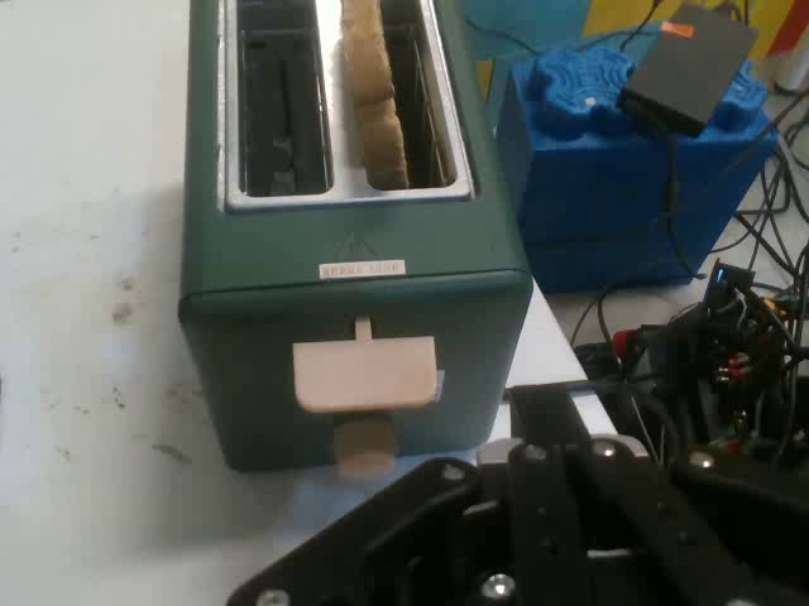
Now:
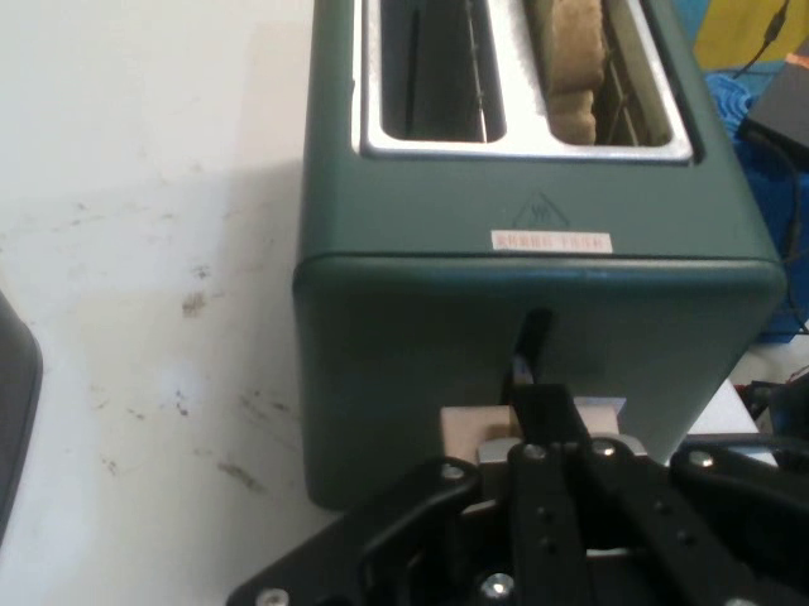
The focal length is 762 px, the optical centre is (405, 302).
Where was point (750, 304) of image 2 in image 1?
[507, 301]
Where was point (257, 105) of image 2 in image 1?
[165, 128]
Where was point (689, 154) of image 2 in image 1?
[469, 191]
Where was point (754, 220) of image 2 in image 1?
[510, 239]
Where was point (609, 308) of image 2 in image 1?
[410, 312]
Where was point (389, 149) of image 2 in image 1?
[245, 205]
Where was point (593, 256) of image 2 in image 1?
[392, 278]
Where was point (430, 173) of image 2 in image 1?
[276, 222]
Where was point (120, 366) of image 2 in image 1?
[64, 371]
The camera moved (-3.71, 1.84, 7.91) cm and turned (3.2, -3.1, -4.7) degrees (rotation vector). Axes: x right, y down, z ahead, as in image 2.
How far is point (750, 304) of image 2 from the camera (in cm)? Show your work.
Match in image 1: (507, 301)
Lens distortion: small
With the camera's turn undone = (507, 301) rotated by (-3.2, 3.1, 4.7) degrees = (547, 354)
Disparity in x = 547 - 750 = -203 px
Pixels from centre = 547 - 405 = 142 px
Depth = (focal length × move right - pixels from centre × move ahead) / disparity = (762 × (-3.71) - 142 × 7.91) / (-203) = (-2827.02 - 1123.22) / (-203) = -3950.24 / (-203) = 19.5 cm
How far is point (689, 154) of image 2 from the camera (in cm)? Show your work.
Match in image 1: (469, 191)
Lens distortion: small
With the camera's turn undone = (469, 191) rotated by (-3.2, 3.1, 4.7) degrees = (517, 241)
Disparity in x = 517 - 689 = -172 px
Pixels from centre = 517 - 405 = 112 px
Depth = (focal length × move right - pixels from centre × move ahead) / disparity = (762 × (-3.71) - 112 × 7.91) / (-172) = (-2827.02 - 885.92) / (-172) = -3712.94 / (-172) = 21.6 cm
